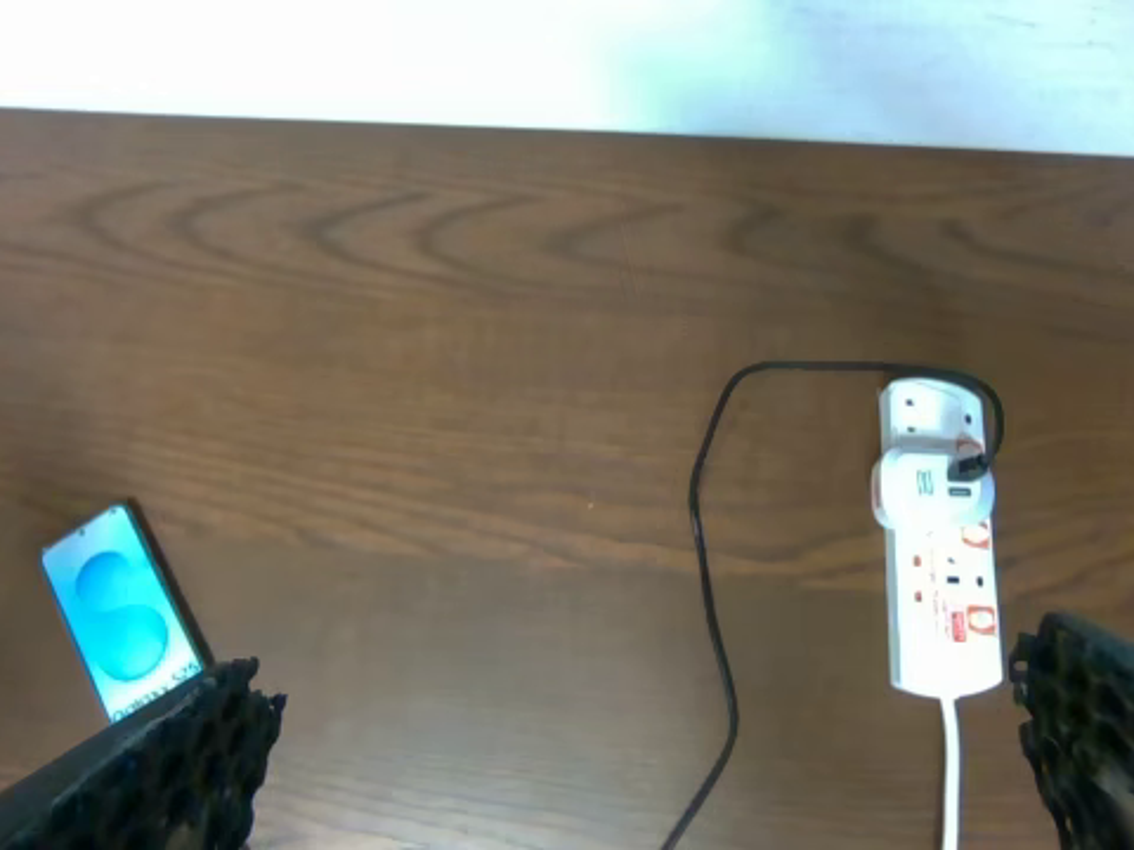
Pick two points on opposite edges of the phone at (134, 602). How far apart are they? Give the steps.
Actual size: about 7.6 cm
Edge pixels: (70, 634), (174, 583)
Size in pixels = sqrt((174 - 70)^2 + (634 - 583)^2) = 116 px
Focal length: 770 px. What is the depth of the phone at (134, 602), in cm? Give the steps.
Distance = focal length * actual size / size in pixels = 770 * 7.6 / 116 = 50.4 cm
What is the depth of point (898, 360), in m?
0.56
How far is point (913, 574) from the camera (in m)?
0.49
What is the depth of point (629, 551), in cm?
52.5
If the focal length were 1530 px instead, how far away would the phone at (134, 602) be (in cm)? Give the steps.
Distance = focal length * actual size / size in pixels = 1530 * 7.6 / 116 = 100.2 cm
